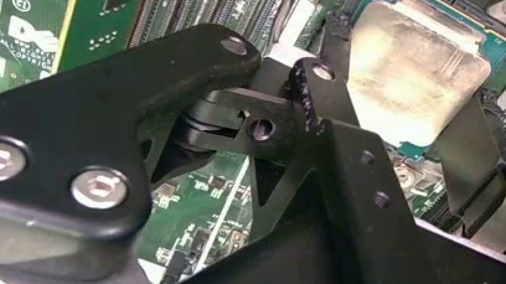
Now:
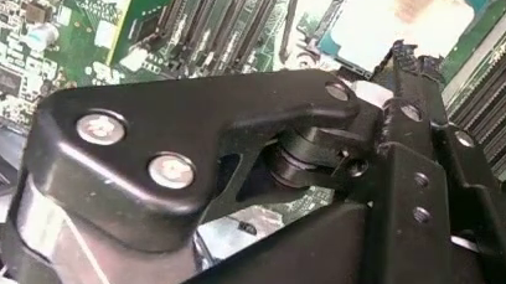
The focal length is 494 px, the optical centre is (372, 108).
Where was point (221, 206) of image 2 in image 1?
on the gripper
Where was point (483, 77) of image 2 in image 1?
hidden
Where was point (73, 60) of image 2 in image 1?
hidden
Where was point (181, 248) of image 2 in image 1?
on the gripper
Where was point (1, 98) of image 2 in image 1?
out of view
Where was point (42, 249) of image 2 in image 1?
out of view
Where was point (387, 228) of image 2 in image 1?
on the gripper
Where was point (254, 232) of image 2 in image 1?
out of view
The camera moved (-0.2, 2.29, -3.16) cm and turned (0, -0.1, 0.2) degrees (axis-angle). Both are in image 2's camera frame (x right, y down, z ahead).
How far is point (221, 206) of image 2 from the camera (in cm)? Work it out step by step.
Match in image 1: it moves with the camera, so can't triangulate
Estimated depth ≈ 9.4 cm
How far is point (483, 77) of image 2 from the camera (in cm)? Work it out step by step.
Match in image 1: hidden, so can't triangulate
Estimated depth ≈ 20.3 cm
